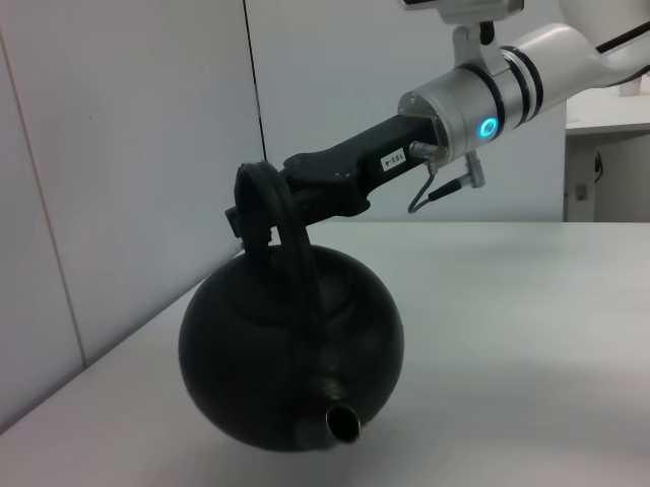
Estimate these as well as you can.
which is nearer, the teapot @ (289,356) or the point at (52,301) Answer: The teapot @ (289,356)
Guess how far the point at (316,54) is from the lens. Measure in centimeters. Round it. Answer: Roughly 84 centimeters
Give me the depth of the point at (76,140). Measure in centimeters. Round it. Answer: Roughly 56 centimeters
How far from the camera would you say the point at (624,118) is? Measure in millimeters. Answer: Roughly 1605 millimeters
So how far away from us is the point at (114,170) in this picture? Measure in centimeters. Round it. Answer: Roughly 61 centimeters
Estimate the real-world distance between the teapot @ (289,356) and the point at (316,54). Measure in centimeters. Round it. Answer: Roughly 61 centimeters
